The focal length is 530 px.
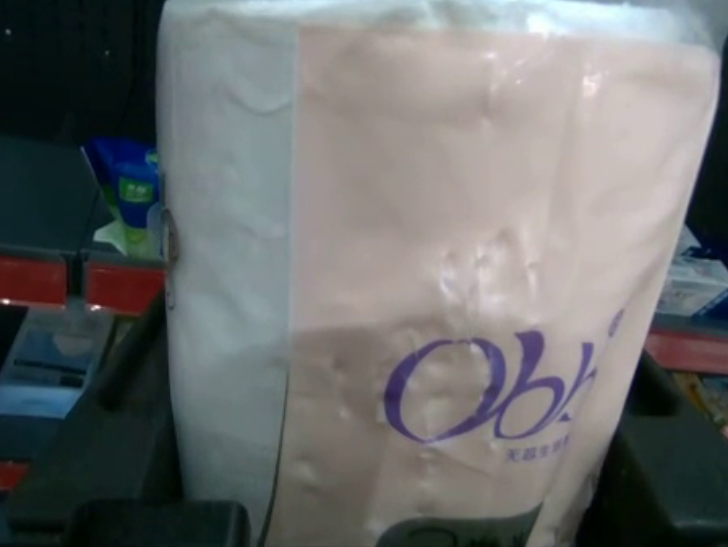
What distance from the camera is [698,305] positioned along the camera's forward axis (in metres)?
0.584

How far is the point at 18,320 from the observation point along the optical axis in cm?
74.0

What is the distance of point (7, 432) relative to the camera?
0.665m

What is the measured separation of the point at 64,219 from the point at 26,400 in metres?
0.402

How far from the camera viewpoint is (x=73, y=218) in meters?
0.415

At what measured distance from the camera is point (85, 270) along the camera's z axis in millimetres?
390

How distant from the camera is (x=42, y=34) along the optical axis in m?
0.545

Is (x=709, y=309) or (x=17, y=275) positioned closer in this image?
(x=17, y=275)

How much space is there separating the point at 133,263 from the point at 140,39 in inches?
12.39

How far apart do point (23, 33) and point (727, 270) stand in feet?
2.607

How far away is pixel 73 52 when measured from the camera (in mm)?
561

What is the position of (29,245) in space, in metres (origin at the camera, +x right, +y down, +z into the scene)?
(-0.254, -0.021, 0.382)

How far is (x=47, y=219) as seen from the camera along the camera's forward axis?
0.406 metres

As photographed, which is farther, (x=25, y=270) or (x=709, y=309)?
(x=709, y=309)

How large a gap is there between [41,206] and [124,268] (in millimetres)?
96

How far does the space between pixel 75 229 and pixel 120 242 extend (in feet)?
0.136

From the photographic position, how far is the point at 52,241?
39.3 cm

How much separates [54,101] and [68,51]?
92 millimetres

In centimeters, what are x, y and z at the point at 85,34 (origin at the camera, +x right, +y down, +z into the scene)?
(-30.5, -26.1, 55.4)

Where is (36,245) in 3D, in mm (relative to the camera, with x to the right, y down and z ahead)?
(-250, -21, 384)
